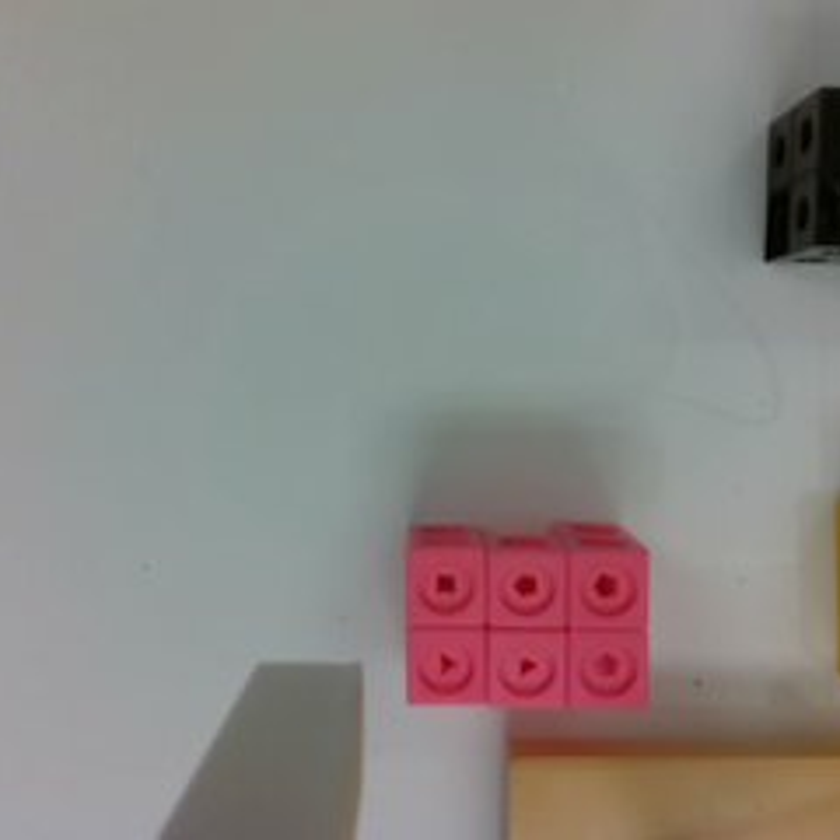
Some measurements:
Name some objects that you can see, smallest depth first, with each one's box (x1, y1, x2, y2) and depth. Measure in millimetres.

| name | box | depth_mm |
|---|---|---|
| pink cube block | [553, 525, 651, 626] | 261 |
| pink cube block | [406, 525, 486, 626] | 262 |
| pink cube block | [406, 630, 486, 707] | 264 |
| pink cube block | [486, 536, 567, 630] | 265 |
| pink cube block | [567, 630, 651, 707] | 265 |
| pink cube block | [486, 630, 567, 707] | 265 |
| black cube block | [763, 189, 791, 262] | 286 |
| black cube block | [766, 112, 794, 192] | 286 |

